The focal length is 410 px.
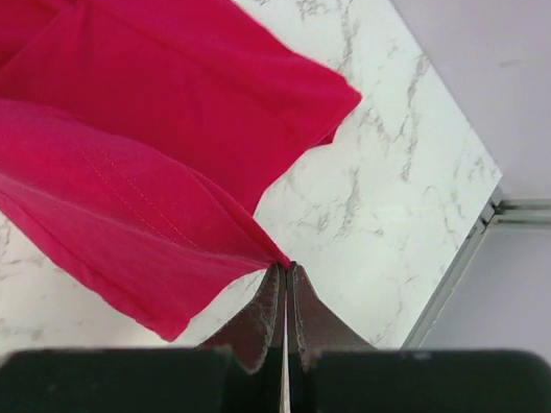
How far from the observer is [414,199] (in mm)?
463

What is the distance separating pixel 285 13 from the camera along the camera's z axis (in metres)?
0.389

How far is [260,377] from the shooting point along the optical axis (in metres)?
0.043

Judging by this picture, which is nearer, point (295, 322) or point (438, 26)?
point (295, 322)

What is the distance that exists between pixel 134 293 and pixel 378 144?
0.941 feet

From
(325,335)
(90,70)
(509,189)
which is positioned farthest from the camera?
(509,189)

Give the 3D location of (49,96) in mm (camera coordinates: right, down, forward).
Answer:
(-160, -78, 296)

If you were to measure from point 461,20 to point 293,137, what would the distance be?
216mm

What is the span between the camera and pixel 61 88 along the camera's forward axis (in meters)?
0.299

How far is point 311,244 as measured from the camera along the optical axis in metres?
0.400

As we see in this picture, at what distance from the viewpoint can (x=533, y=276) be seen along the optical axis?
47.8cm

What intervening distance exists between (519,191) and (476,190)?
82 millimetres

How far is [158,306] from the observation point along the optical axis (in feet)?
0.991

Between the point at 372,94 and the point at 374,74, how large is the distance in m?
0.022

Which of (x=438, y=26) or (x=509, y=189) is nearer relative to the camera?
(x=438, y=26)

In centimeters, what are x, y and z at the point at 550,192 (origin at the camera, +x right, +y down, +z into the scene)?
(35.4, -1.8, 50.6)

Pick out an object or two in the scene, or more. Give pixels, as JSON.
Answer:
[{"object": "shirt", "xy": [127, 166]}]

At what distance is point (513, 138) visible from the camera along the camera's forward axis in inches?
18.91
